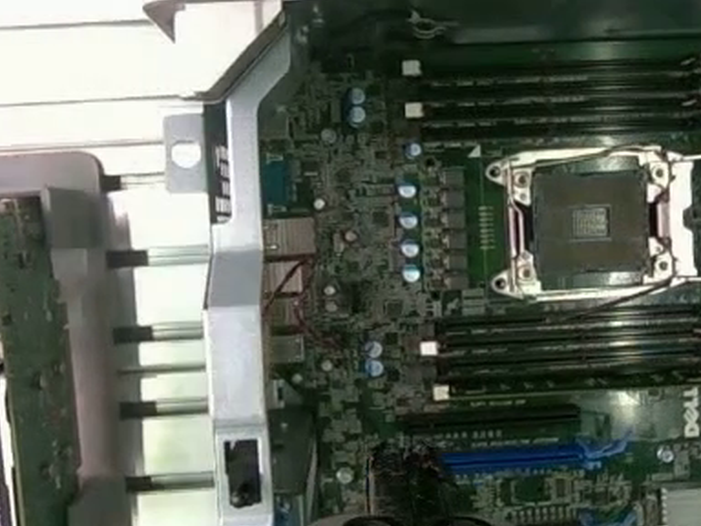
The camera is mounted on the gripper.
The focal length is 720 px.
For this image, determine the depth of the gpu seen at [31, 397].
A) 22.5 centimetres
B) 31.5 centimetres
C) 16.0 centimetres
B) 31.5 centimetres
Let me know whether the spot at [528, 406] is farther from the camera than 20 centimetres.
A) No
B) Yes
B) Yes
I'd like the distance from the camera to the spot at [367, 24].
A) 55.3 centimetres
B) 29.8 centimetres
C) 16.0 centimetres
B) 29.8 centimetres
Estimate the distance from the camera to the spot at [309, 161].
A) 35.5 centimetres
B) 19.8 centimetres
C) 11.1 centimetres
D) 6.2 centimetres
A) 35.5 centimetres
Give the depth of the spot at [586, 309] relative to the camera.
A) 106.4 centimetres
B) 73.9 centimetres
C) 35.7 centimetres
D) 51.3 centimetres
C) 35.7 centimetres
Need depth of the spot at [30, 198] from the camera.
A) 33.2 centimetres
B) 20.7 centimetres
A) 33.2 centimetres
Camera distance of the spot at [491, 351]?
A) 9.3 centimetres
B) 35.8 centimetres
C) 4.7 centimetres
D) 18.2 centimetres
B) 35.8 centimetres
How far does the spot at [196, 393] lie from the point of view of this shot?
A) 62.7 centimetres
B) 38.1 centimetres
B) 38.1 centimetres
